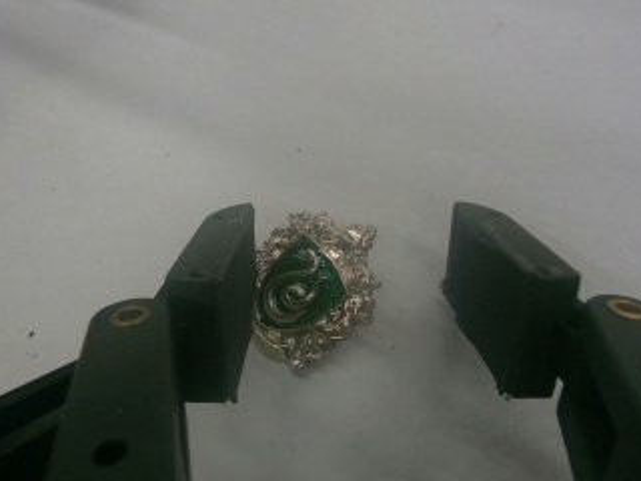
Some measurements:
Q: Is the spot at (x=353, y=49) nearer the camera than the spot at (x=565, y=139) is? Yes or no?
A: no
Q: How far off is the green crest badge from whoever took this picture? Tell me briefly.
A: Its depth is about 10.1 centimeters.
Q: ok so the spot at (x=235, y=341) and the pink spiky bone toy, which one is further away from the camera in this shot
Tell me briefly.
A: There isn't a pink spiky bone toy in this view.
